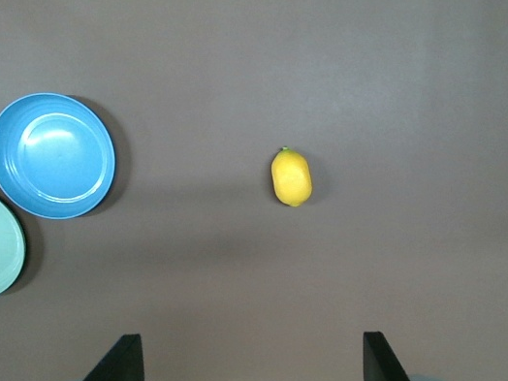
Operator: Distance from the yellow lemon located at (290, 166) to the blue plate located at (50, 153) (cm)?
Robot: Close to 38.9 centimetres.
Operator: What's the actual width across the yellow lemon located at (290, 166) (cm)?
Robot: Best guess: 5.7 centimetres.
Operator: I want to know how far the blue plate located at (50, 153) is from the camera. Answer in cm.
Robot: It's 60.2 centimetres away.
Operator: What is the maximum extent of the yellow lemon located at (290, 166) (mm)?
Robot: Estimated 92 millimetres.
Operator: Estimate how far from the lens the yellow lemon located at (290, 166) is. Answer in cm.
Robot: It's about 55.9 centimetres away.
